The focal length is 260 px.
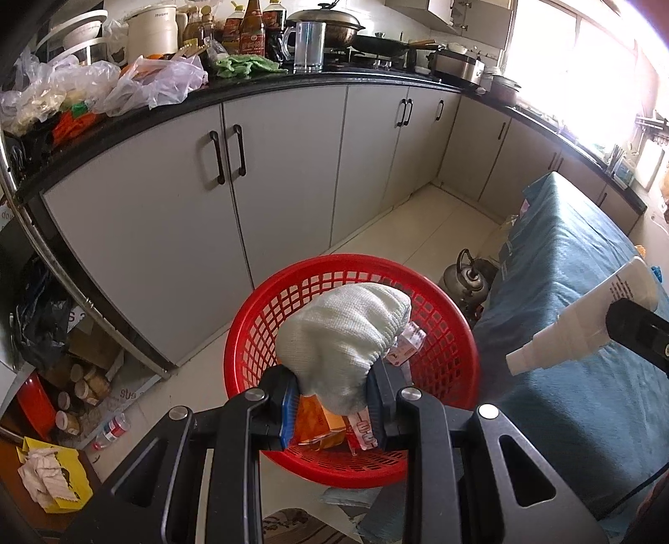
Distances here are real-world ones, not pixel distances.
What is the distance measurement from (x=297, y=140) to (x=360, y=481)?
0.695 m

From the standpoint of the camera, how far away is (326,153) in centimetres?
72.1

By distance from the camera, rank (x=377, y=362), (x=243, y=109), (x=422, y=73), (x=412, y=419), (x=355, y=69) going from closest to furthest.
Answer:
1. (x=412, y=419)
2. (x=377, y=362)
3. (x=243, y=109)
4. (x=355, y=69)
5. (x=422, y=73)

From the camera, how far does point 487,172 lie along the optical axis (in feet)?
4.501

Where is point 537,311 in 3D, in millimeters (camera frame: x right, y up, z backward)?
(167, -26, -160)

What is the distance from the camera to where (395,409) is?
0.243 ft

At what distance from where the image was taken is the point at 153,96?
260 mm

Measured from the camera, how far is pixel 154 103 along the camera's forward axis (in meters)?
0.270

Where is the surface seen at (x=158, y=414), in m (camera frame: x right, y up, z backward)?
(-0.594, -0.459, -0.635)

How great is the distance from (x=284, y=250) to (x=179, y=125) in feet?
1.845

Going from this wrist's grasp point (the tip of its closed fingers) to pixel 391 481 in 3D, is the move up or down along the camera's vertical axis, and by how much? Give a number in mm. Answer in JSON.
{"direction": "down", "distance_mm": 96}

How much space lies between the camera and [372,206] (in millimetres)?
1186

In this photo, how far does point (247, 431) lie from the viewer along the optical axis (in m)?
0.061

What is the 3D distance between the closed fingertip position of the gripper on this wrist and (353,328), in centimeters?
4.0

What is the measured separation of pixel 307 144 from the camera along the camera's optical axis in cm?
63.7

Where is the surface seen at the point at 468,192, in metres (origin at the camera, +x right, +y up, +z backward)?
(0.956, 0.609, -1.559)

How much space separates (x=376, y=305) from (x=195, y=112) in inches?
19.39

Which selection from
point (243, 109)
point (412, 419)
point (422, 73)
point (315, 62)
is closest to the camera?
point (412, 419)

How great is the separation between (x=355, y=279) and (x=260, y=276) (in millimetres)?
634

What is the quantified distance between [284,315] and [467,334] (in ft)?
0.585

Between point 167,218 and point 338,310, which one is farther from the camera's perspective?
point 167,218

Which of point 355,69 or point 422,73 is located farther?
point 422,73

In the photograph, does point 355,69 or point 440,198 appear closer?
point 355,69

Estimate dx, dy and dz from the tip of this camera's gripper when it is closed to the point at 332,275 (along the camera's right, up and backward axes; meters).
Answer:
(-0.001, 0.038, -0.130)

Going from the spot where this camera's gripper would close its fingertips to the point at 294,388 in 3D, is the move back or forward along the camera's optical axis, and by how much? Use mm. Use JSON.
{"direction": "back", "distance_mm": 42}

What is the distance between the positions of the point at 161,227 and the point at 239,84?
33.8cm

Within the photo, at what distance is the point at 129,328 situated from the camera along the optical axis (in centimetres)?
50.9
